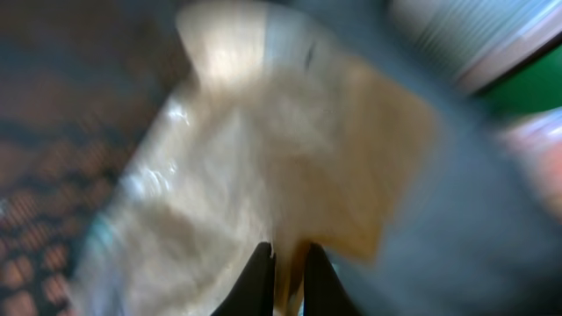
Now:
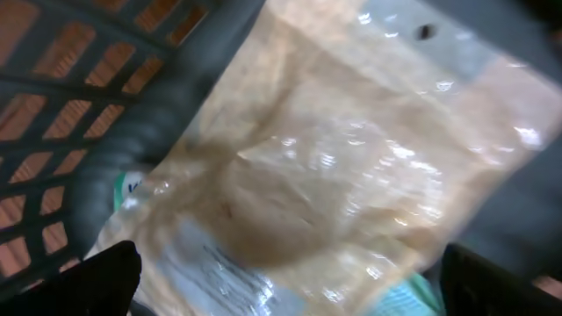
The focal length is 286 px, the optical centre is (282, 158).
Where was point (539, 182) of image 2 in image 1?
[498, 252]
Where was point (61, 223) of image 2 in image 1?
[60, 274]
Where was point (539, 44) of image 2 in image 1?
[488, 123]
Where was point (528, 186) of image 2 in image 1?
[487, 256]
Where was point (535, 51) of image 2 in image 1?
[484, 129]
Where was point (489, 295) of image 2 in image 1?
on the gripper
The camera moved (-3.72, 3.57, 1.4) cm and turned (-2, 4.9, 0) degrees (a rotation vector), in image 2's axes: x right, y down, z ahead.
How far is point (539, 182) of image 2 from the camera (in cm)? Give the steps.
In image 1: (498, 252)
Lens distortion: small
Without the rotation = (498, 252) rotated by (2, -4.9, 0) degrees = (460, 236)
Parallax in x = 460 − 539 = -79 px
Pixels from centre = 460 − 282 = 178 px
Depth = (focal length × move right − pixels from centre × move ahead) ÷ parallax = (286 × (-3.72) − 178 × 1.4) ÷ (-79) = (-1063.92 − 249.2) ÷ (-79) = -1313.12 ÷ (-79) = 16.6 cm
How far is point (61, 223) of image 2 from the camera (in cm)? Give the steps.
In image 1: (60, 274)
Lens distortion: small
Without the rotation = (60, 274) rotated by (2, -4.9, 0) degrees = (22, 271)
Parallax in y = 271 − 223 = 48 px
Pixels from centre = 271 − 158 = 113 px
Depth = (focal length × move down − pixels from centre × move ahead) ÷ parallax = (286 × 3.57 − 113 × 1.4) ÷ 48 = (1021.02 − 158.2) ÷ 48 = 862.82 ÷ 48 = 18.0 cm
